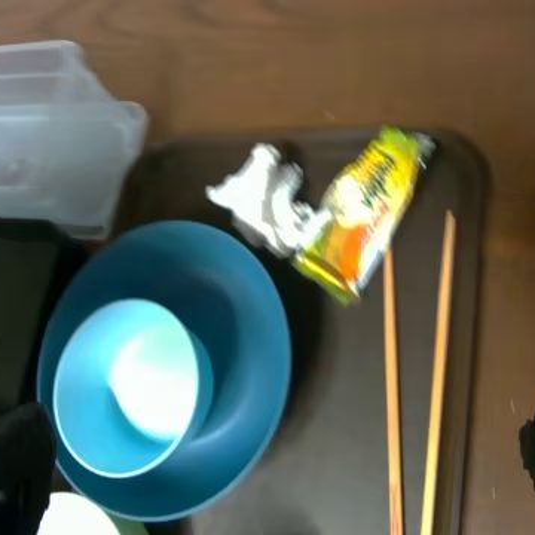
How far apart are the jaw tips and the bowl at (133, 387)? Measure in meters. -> 0.314 m
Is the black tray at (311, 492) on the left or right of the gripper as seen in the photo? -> right
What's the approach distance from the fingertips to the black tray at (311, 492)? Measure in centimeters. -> 15.3 cm
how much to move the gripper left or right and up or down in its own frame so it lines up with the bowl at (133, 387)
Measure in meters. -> 0.119 m left / 0.173 m down
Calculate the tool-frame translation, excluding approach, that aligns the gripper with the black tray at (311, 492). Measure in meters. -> 0.018 m right / 0.195 m down
